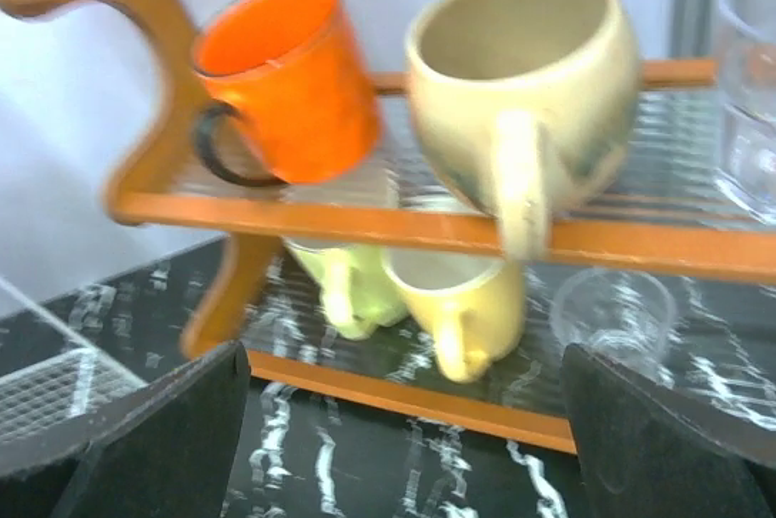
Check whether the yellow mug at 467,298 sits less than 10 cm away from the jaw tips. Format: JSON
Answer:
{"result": false}
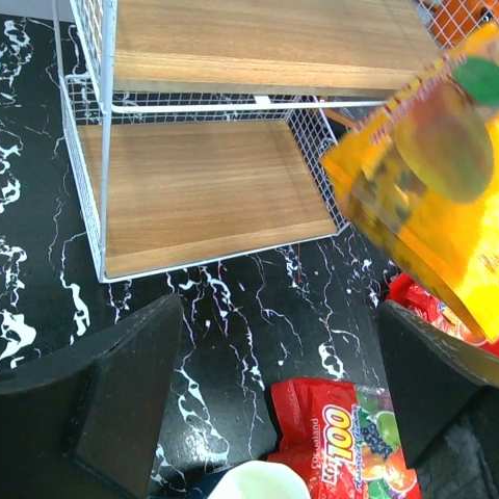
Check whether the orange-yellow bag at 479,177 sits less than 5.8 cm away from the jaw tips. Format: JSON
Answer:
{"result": false}
